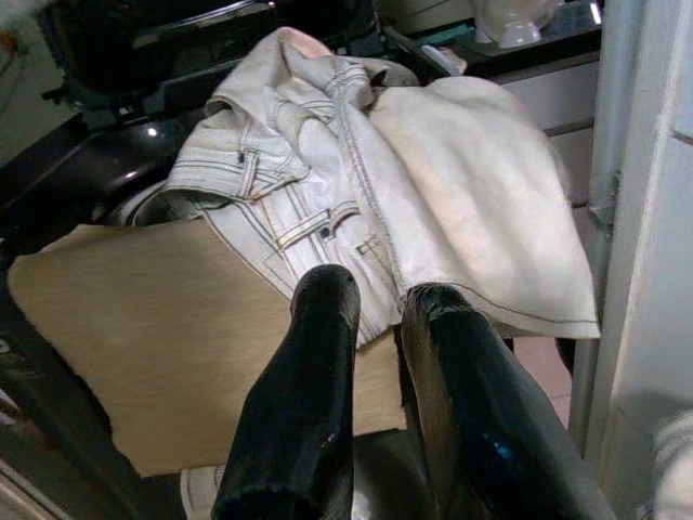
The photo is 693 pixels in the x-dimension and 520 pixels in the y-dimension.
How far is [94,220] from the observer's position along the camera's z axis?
0.714m

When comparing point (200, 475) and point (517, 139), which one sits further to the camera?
point (200, 475)

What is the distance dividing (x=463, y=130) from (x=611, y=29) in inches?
4.52

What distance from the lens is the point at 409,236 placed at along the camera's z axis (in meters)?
0.296

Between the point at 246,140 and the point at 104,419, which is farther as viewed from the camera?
the point at 104,419

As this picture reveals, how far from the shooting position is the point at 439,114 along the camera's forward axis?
363 millimetres

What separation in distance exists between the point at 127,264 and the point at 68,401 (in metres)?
0.209

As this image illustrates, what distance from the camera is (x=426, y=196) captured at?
33.1 cm

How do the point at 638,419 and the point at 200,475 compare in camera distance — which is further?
the point at 200,475

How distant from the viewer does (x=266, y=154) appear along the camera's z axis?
1.364 ft

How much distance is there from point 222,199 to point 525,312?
0.276m

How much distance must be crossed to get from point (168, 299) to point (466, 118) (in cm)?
31.1

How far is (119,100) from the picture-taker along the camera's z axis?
2.427 feet

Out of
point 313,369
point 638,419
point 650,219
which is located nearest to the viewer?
point 313,369

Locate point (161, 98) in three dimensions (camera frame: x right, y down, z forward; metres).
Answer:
(-0.311, -0.268, 0.743)

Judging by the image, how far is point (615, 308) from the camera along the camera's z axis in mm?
355

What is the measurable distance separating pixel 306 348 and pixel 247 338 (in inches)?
14.76

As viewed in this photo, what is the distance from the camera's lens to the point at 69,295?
414 millimetres

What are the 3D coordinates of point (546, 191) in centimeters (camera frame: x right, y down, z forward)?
(15.9, -5.0, 33.9)

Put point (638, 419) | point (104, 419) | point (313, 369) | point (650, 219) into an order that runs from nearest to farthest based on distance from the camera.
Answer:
point (313, 369) → point (650, 219) → point (638, 419) → point (104, 419)

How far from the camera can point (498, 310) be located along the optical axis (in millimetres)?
323

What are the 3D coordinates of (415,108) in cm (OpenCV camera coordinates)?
(6.2, -12.6, 37.4)

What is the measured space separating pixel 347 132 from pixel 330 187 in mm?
48
